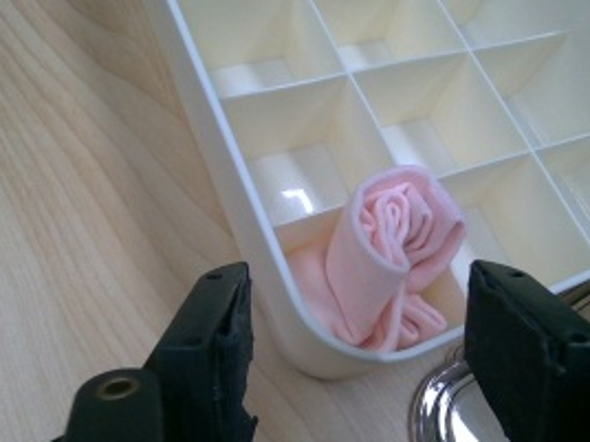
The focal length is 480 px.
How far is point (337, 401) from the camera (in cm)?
19.9
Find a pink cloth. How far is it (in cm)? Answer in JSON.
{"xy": [366, 269], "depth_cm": 15.7}
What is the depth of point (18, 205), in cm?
20.3
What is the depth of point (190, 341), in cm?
7.3
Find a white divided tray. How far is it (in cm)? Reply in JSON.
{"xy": [531, 95], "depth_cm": 26.8}
